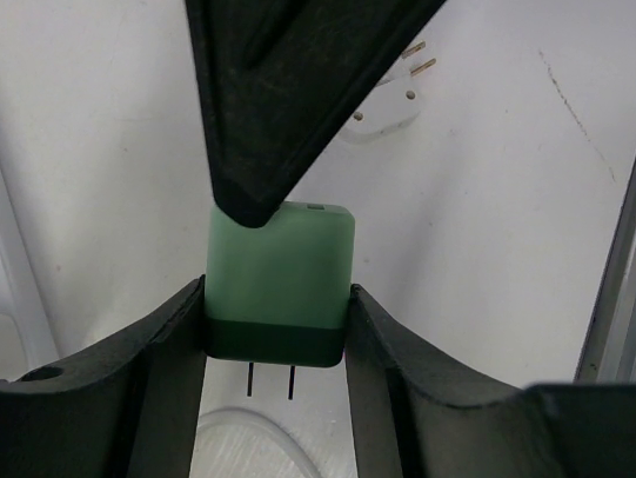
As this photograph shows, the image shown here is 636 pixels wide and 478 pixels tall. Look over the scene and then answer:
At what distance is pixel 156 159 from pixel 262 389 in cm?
13.7

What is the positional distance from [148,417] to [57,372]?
0.018m

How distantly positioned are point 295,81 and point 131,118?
19.5cm

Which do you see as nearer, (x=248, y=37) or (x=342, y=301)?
(x=248, y=37)

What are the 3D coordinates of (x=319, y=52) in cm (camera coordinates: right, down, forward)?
(0.0, -3.7, 9.0)

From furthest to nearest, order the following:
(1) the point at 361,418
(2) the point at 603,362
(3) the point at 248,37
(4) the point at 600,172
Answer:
(4) the point at 600,172
(2) the point at 603,362
(1) the point at 361,418
(3) the point at 248,37

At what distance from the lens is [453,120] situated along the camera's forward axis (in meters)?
0.292

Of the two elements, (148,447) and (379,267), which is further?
(379,267)

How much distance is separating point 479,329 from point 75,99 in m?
0.262

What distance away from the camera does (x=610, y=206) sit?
0.299m

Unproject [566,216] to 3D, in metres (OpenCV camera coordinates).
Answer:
(0.154, -0.014, 0.291)

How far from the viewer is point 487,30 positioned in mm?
313

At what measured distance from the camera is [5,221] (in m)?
0.213

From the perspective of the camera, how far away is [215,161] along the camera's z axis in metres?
0.099

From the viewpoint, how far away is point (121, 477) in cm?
7.0

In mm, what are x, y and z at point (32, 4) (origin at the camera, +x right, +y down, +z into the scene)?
(-168, -138, 260)

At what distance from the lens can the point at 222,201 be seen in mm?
104

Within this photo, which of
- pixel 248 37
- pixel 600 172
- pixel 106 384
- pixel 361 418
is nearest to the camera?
pixel 106 384

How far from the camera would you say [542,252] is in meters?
0.282

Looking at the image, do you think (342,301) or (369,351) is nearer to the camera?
(369,351)

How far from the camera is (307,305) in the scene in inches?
4.98

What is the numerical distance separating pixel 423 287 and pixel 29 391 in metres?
0.230

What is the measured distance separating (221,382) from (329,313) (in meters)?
0.128
